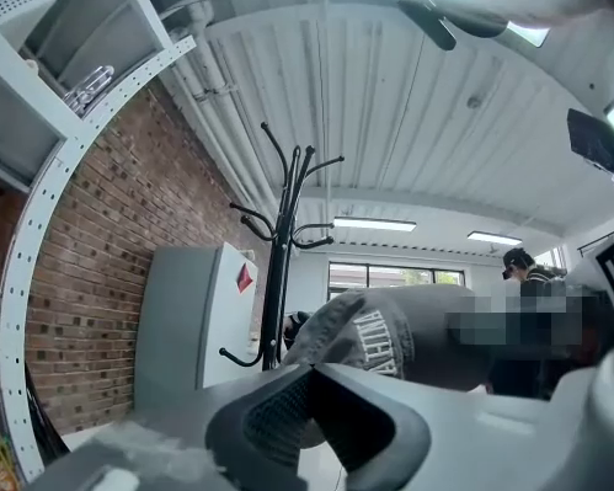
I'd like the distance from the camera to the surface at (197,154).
Looks like 56.2 inches.
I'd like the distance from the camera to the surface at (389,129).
Looks like 61.7 inches.
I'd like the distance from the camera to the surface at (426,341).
Looks like 4.9 inches.
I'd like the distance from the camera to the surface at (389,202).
Looks like 88.3 inches.
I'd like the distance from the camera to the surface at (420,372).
Looks like 4.5 inches.
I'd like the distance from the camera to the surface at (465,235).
Looks like 118.1 inches.
